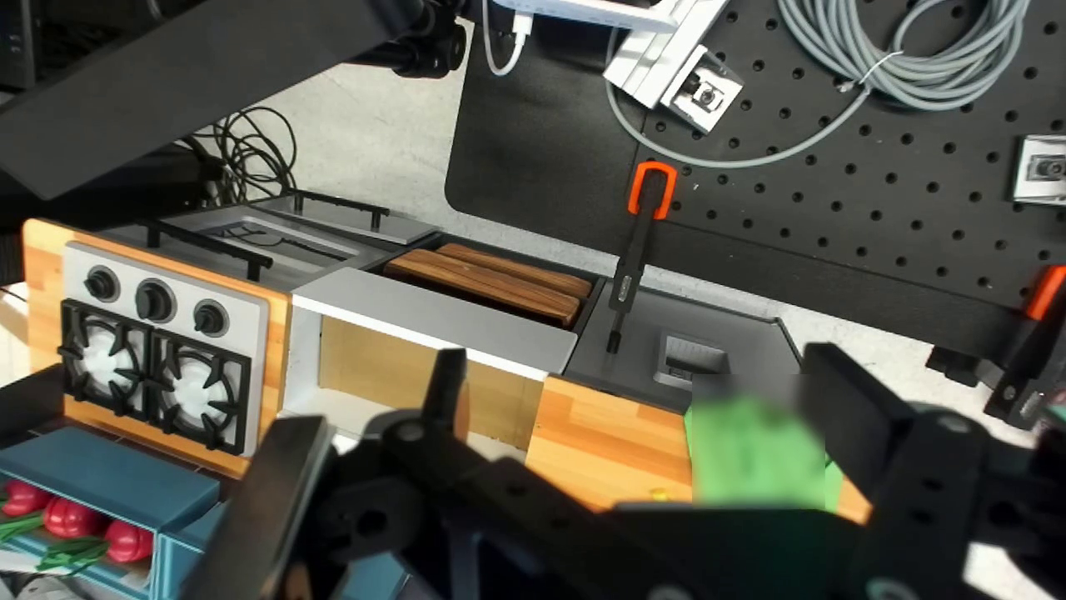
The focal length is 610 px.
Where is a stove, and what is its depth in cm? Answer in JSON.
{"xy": [164, 332], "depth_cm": 75.2}
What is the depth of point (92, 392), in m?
0.803
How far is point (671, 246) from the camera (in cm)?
50.0
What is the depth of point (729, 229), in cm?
48.4
